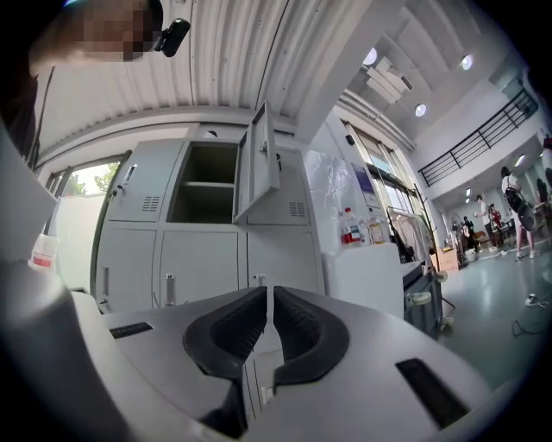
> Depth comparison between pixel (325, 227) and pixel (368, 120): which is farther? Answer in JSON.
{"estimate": "pixel (368, 120)"}
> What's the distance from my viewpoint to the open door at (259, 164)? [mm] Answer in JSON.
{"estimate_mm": 356}
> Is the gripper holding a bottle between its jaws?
No, its jaws are empty.
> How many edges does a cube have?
A cube has twelve edges.
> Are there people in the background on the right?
Yes, several people.
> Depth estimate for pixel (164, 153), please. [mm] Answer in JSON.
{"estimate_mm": 460}
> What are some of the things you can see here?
There are grey metal lockers, a black-jawed gripper, some bottles, a clothes rack, a railing and several people.
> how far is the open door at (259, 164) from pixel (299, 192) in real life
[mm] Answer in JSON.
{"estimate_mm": 275}
